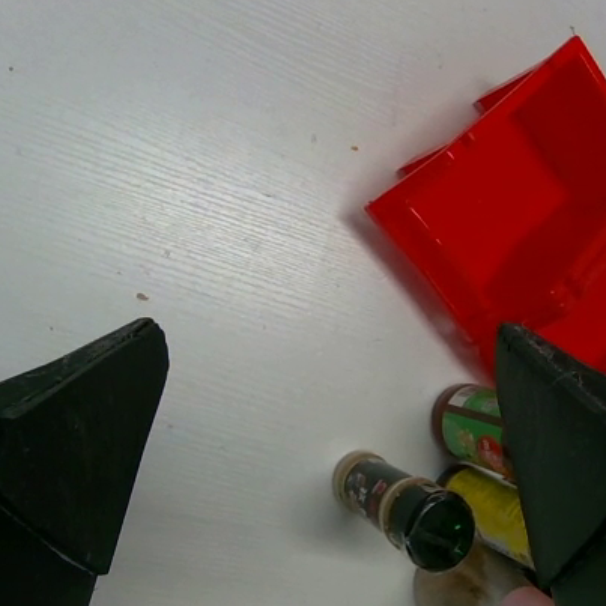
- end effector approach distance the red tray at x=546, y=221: 23.7 cm
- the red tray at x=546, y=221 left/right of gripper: Right
